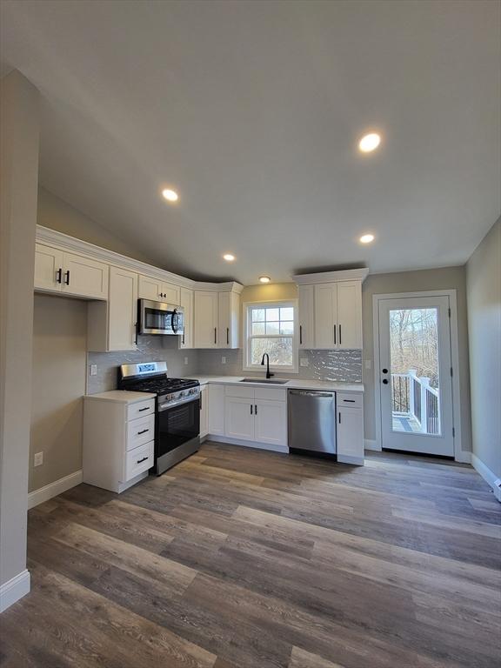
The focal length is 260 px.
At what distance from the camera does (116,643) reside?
1.30 metres

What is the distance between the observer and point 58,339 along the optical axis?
2609 mm

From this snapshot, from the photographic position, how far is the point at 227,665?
1.21 m

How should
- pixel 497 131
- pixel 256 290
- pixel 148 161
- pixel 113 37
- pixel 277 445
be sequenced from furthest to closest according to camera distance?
pixel 256 290 → pixel 277 445 → pixel 148 161 → pixel 497 131 → pixel 113 37

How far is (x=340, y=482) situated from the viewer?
2.84 metres

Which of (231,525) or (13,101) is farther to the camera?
(231,525)

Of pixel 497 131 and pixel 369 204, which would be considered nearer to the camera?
pixel 497 131

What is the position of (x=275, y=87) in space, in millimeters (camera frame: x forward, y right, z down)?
(1627, 153, -1524)

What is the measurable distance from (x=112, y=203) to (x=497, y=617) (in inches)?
168

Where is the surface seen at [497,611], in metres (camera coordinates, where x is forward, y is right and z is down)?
(1.47, 1.38, 1.54)

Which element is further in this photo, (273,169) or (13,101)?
(273,169)

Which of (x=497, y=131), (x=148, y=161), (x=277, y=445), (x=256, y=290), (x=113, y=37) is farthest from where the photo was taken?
(x=256, y=290)

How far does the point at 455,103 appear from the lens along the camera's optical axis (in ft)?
5.24

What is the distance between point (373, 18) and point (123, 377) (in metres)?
3.51

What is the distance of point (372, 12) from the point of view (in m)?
1.26

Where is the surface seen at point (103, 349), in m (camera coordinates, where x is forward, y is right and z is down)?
(2.81, -1.57, 0.16)

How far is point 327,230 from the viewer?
115 inches

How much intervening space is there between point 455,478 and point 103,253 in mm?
4510

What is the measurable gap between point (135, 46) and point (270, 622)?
3251mm

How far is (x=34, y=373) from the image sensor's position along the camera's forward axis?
240 cm

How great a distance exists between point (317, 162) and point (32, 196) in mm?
2023

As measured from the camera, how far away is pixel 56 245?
2297mm

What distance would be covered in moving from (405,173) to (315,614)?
3.02 m
